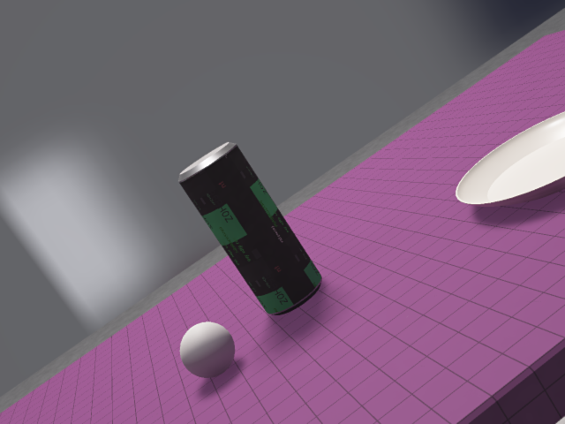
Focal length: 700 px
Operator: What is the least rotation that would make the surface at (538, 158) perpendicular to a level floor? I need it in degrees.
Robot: 90 degrees.
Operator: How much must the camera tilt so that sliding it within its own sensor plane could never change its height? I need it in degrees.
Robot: 79 degrees.
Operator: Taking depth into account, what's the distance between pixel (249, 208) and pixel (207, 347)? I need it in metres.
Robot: 0.106 metres.
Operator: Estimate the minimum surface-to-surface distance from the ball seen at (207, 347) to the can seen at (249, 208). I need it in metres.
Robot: 0.042 metres.
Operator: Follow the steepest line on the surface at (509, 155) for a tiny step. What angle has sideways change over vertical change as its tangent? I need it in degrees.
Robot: 57 degrees.
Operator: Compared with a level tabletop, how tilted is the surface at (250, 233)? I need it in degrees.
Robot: 90 degrees.
